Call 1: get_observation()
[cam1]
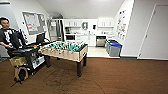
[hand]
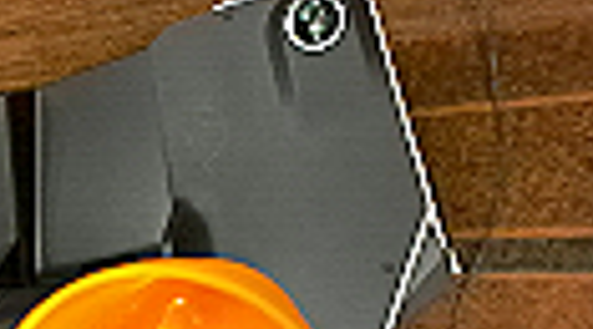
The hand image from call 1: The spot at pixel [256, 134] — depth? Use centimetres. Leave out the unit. 43.8
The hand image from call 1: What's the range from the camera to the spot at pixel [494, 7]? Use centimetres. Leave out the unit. 54.1
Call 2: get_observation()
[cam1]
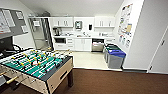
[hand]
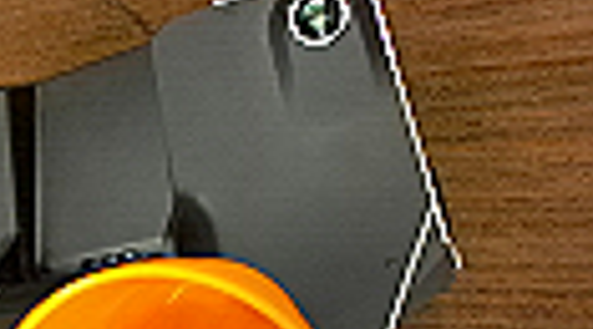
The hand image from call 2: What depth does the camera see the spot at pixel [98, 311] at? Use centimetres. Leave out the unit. 12.2
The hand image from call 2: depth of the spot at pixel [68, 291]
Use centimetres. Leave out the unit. 11.2
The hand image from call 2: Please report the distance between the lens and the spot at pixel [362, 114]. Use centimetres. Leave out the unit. 42.3
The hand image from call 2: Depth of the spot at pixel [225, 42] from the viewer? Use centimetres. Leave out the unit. 46.0
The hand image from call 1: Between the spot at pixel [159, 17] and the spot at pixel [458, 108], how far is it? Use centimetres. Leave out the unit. 43.7
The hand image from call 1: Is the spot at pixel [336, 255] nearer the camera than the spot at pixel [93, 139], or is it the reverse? spot at pixel [336, 255]
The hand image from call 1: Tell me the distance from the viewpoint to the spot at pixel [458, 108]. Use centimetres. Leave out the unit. 54.5
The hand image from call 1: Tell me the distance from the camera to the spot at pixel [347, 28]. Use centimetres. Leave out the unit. 43.5
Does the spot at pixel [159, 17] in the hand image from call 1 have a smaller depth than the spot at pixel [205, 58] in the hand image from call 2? no
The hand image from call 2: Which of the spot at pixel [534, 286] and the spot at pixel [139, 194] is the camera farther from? spot at pixel [534, 286]
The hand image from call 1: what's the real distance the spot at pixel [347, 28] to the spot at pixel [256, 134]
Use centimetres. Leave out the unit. 12.9
